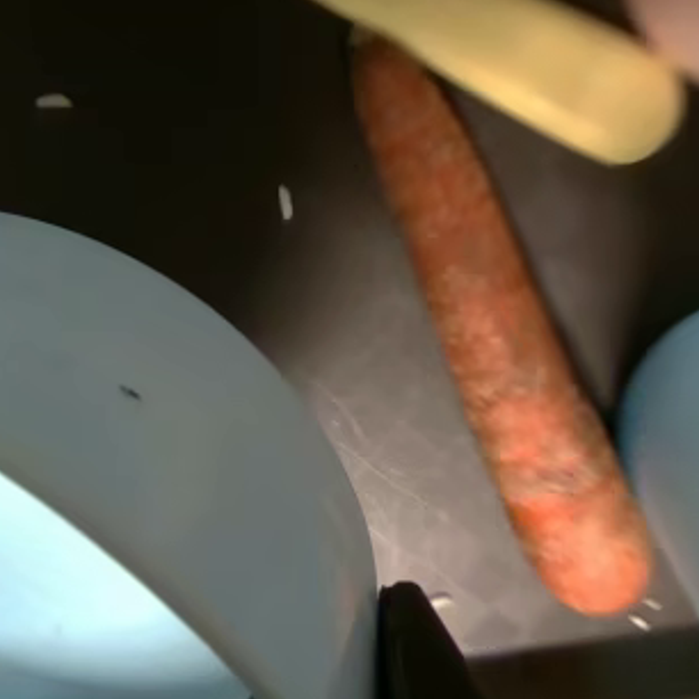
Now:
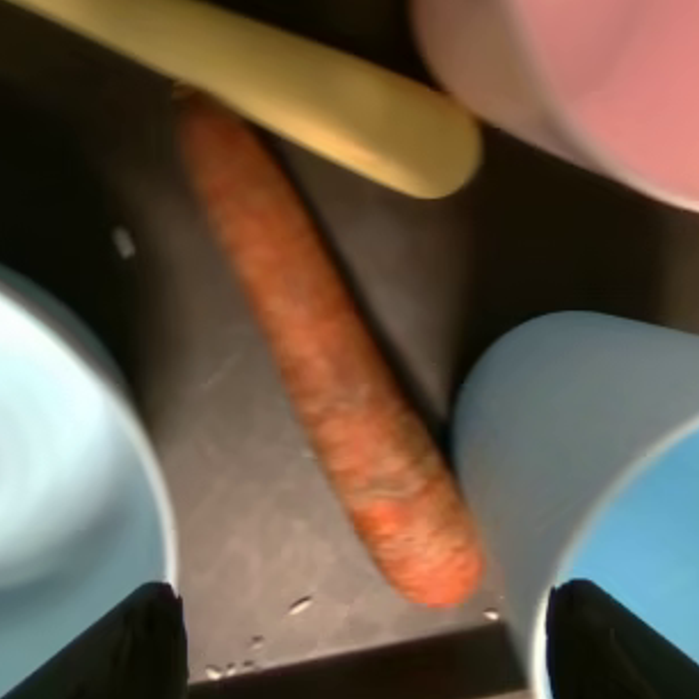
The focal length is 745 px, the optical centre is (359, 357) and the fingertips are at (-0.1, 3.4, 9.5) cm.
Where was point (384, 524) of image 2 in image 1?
[551, 521]
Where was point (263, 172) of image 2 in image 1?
[447, 129]
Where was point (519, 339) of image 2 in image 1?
out of view
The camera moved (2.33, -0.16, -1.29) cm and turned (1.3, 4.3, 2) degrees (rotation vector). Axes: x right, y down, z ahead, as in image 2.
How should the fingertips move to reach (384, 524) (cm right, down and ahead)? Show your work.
In image 1: (551, 521)
Lens distortion: small
Without the rotation = (551, 521) rotated by (-1.3, -4.3, -2) degrees = (499, 530)
Disparity in x = 499 - 384 = 115 px
Pixels from centre = 499 - 359 = 140 px
Depth = (focal length × move right - pixels from centre × move ahead) / disparity = (745 × 2.33 - 140 × (-1.29)) / 115 = (1735.85 - (-180.6)) / 115 = 1916.45 / 115 = 16.7 cm
Right of the camera = (x - centre x) × depth / focal length = (384 - 359) × 16.7 / 745 = 0.6 cm
Down from the camera = (y - centre y) × depth / focal length = (524 - 357) × 16.7 / 745 = 3.7 cm
From the fingertips = (right, down, depth) - fingertips = (0.6, 3.7, 16.7) - (-0.1, 3.4, 9.5) = (0.7, 0.3, 7.2) cm
Would closing now pinch that exact spot? no
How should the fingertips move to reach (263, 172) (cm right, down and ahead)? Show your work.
In image 1: (447, 129)
Lens distortion: small
Without the rotation = (447, 129) rotated by (-1.3, -4.3, -2) degrees = (383, 147)
Disparity in x = 383 - 263 = 120 px
Pixels from centre = 383 - 359 = 24 px
Depth = (focal length × move right - pixels from centre × move ahead) / disparity = (745 × 2.33 - 24 × (-1.29)) / 120 = (1735.85 - (-30.96)) / 120 = 1766.81 / 120 = 14.7 cm
Right of the camera = (x - centre x) × depth / focal length = (263 - 359) × 14.7 / 745 = -1.9 cm
Down from the camera = (y - centre y) × depth / focal length = (172 - 357) × 14.7 / 745 = -3.7 cm
From the fingertips = (right, down, depth) - fingertips = (-1.9, -3.7, 14.7) - (-0.1, 3.4, 9.5) = (-1.8, -7.1, 5.2) cm
Would closing now pinch that exact spot? no
